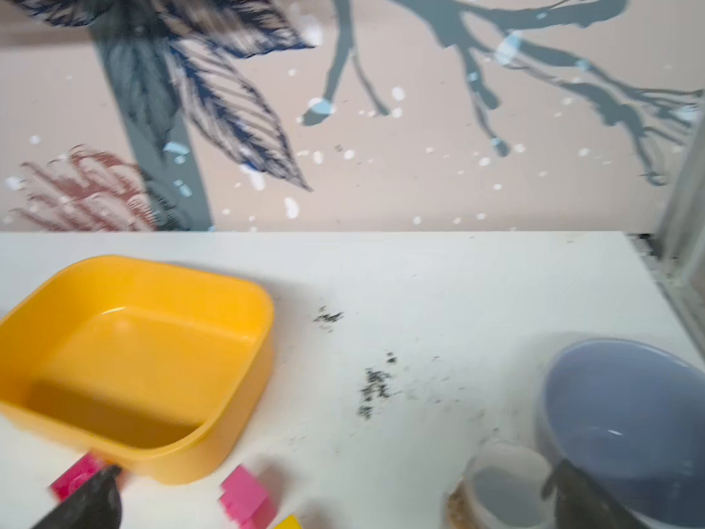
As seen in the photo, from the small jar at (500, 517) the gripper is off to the left.
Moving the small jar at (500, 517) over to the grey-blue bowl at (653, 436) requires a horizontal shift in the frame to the right.
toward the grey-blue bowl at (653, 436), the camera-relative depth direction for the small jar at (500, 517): farther
